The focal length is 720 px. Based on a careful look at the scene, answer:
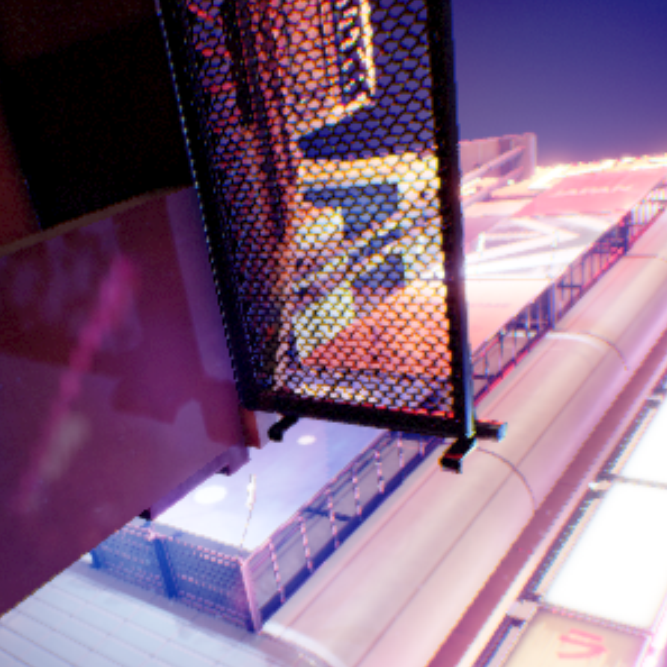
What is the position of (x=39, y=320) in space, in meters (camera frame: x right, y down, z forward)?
(-1.15, -0.06, 2.70)

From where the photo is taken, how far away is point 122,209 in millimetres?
3126

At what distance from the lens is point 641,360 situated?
14797mm

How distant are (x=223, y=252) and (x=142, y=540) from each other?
5.73 metres

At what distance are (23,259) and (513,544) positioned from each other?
28.4 feet

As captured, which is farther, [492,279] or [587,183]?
[587,183]

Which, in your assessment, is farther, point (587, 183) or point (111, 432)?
point (587, 183)

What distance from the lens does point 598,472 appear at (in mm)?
13059

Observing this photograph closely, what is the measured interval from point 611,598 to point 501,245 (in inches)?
351

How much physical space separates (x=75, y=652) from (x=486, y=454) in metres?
6.21

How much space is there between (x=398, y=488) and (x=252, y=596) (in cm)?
319

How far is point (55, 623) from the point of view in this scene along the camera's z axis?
25.7ft

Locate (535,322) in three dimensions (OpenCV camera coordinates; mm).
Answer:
(3698, -66, 15047)

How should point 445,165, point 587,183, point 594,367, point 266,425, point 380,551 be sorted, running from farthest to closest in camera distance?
point 587,183 → point 594,367 → point 380,551 → point 266,425 → point 445,165

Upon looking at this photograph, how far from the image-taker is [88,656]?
722 cm

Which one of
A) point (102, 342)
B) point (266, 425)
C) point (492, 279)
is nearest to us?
point (102, 342)

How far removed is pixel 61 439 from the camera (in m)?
2.80

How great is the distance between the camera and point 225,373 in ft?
12.0

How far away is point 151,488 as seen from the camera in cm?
324

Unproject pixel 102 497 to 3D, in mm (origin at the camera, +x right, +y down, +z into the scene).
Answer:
(-1020, 720, 2985)

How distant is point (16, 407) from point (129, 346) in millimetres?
625

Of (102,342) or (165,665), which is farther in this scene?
(165,665)

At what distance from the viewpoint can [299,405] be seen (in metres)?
3.53
